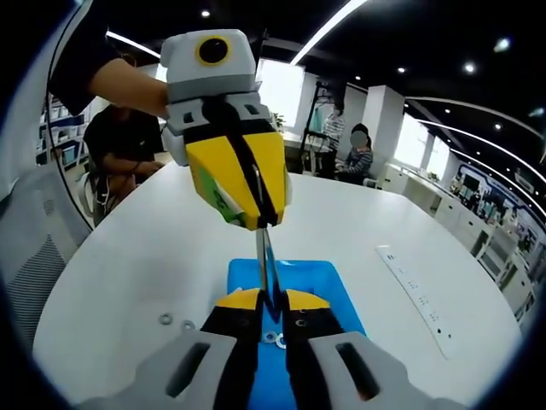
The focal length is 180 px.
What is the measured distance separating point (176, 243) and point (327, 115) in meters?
1.921

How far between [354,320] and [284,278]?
0.096 meters

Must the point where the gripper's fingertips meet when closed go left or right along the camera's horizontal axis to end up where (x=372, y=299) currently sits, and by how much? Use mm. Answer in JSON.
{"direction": "right", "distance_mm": 143}

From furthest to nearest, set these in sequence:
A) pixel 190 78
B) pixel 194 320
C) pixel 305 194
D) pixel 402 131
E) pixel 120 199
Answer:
1. pixel 402 131
2. pixel 120 199
3. pixel 305 194
4. pixel 194 320
5. pixel 190 78

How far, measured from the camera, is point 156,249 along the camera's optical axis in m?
0.225

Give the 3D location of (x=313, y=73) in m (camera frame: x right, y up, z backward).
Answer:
(0.950, 3.242, -3.385)

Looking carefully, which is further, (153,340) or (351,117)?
(351,117)

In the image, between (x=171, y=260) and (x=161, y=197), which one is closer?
(x=171, y=260)

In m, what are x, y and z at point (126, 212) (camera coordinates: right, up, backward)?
(-0.302, -0.008, -0.278)

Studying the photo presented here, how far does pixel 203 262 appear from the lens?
231 mm

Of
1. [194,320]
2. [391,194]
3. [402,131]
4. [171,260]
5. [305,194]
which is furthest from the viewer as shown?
[402,131]

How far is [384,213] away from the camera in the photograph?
52.3 cm

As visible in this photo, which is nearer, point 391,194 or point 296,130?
point 391,194

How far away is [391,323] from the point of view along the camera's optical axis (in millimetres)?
174

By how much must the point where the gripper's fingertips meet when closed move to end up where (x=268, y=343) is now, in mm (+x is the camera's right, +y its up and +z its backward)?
(-10, -75, -20)

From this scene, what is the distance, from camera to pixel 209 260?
239 millimetres

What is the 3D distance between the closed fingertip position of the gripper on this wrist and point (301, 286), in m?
0.099

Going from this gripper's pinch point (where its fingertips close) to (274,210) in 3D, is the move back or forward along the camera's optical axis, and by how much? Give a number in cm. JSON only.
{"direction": "back", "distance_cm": 6.0}

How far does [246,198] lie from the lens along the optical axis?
0.211 feet

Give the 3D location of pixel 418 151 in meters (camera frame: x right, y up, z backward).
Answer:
(4.285, 1.686, -3.876)

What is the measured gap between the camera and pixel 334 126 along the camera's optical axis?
1816 mm

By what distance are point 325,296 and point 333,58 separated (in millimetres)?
4219

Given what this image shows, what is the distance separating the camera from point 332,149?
7.250 ft

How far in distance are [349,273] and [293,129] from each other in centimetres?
421.5

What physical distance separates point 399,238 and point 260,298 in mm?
458

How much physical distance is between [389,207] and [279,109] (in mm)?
3895

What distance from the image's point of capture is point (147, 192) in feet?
1.192
